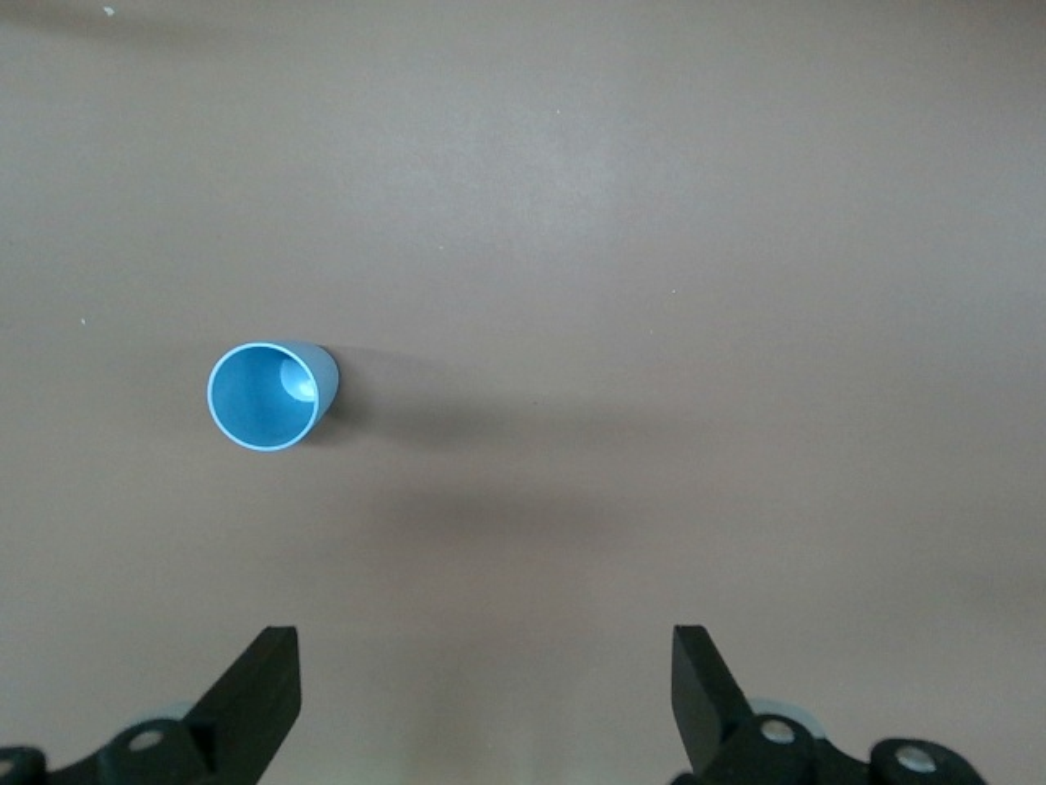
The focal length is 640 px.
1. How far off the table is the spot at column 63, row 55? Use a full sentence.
Measured up from the table, the spot at column 63, row 55 is at 0.0 cm.
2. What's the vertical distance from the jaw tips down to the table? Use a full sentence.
To bring its tips level with the table, the hand must descend 39.8 cm.
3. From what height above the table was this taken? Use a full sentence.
The camera is 54.4 cm above the table.
